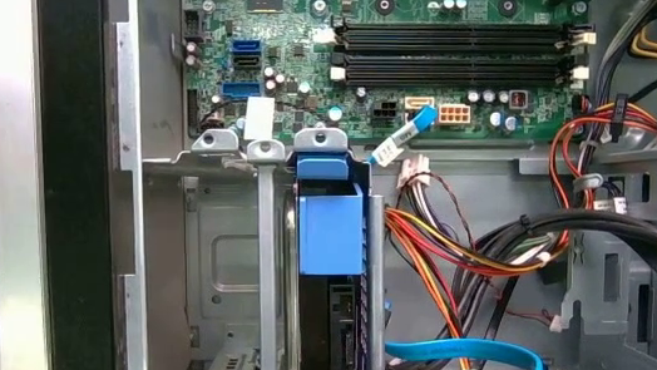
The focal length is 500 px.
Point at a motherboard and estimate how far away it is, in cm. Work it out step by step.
Pixel: (355, 18)
Opposite edges: (184, 27), (586, 27)
Span in pixels = 586 - 184 = 402 px
Actual span ≈ 23.6 cm
Distance = focal length · actual span / span in pixels = 500 · 23.6 / 402 = 29.4 cm
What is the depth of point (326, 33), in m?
0.294
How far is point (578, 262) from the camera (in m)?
0.266
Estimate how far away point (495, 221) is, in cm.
31.8
